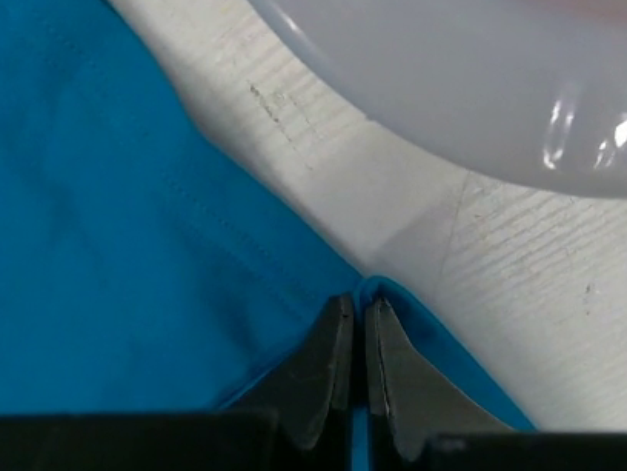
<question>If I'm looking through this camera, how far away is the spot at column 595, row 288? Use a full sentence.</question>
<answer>The spot at column 595, row 288 sits 15.5 centimetres from the camera.</answer>
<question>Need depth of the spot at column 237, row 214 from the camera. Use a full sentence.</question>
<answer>The camera's distance to the spot at column 237, row 214 comes out to 16.0 centimetres.</answer>
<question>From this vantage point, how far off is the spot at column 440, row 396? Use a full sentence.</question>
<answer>The spot at column 440, row 396 is at a depth of 8.5 centimetres.</answer>
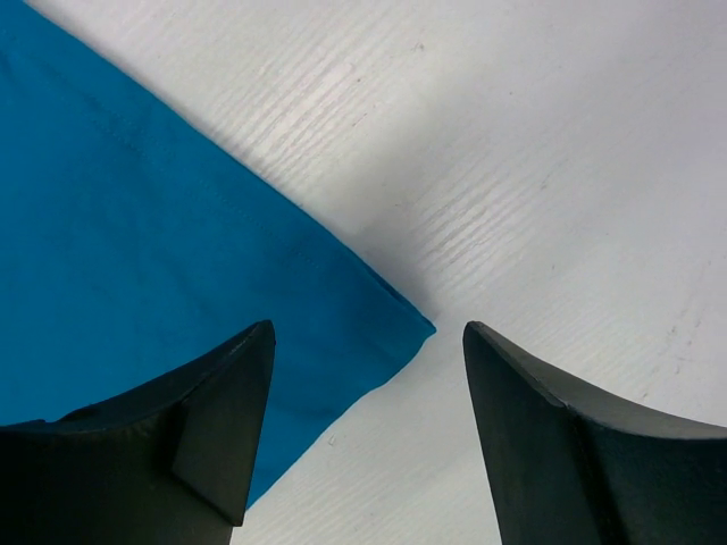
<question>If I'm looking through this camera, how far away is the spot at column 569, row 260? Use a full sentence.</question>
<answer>The spot at column 569, row 260 sits 18.4 centimetres from the camera.</answer>
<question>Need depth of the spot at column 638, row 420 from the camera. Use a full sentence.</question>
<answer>The camera's distance to the spot at column 638, row 420 comes out to 6.9 centimetres.</answer>
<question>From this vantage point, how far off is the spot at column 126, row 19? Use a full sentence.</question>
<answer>The spot at column 126, row 19 is at a depth of 15.6 centimetres.</answer>
